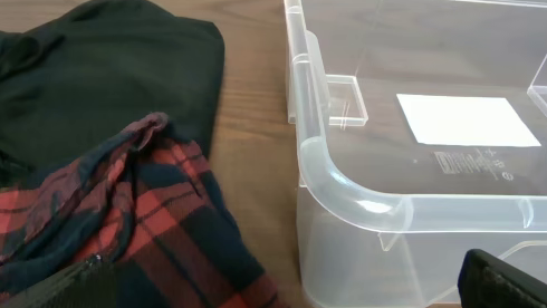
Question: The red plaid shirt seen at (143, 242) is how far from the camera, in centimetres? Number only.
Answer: 18.7

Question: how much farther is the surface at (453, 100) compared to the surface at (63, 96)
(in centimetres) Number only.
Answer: 9.6

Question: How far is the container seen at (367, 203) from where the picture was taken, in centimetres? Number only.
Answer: 12.2

